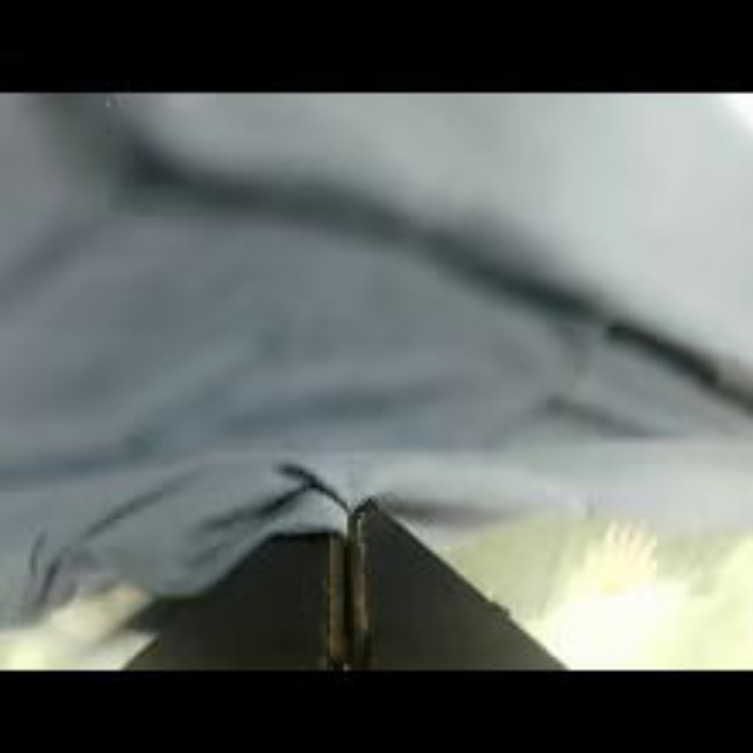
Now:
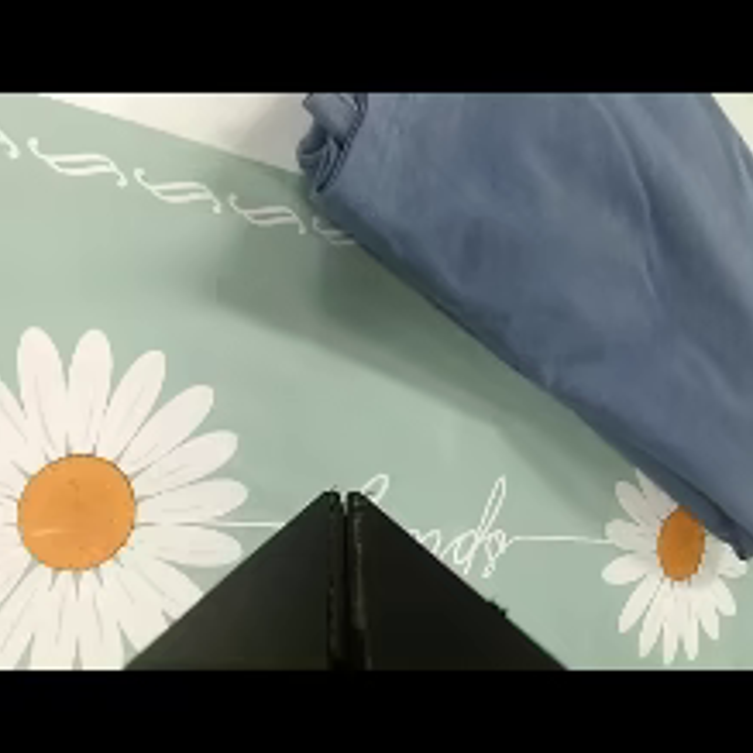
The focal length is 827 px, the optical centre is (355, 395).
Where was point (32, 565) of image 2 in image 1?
out of view
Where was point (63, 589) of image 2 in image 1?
out of view
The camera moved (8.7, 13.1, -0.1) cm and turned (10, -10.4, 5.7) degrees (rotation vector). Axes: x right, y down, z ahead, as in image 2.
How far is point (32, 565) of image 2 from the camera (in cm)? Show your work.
Match in image 1: out of view, so can't triangulate
Depth ≈ 26.6 cm
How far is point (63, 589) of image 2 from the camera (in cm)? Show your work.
Match in image 1: out of view, so can't triangulate
Depth ≈ 27.1 cm
